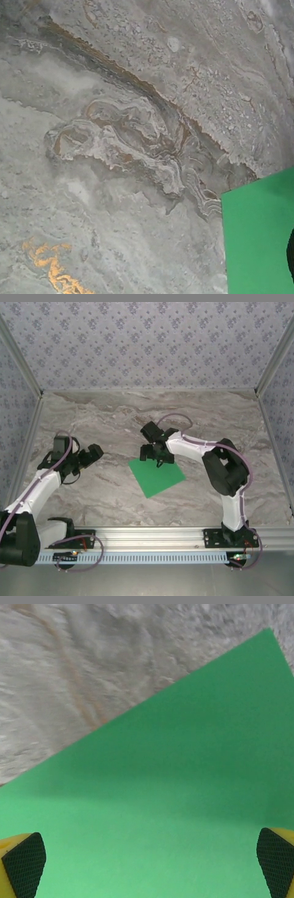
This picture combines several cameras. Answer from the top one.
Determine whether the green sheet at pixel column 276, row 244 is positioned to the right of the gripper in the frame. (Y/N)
Y
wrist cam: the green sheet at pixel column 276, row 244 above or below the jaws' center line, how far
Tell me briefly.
0.148 meters down relative to the gripper axis.
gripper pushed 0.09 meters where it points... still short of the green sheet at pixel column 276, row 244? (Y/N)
Y
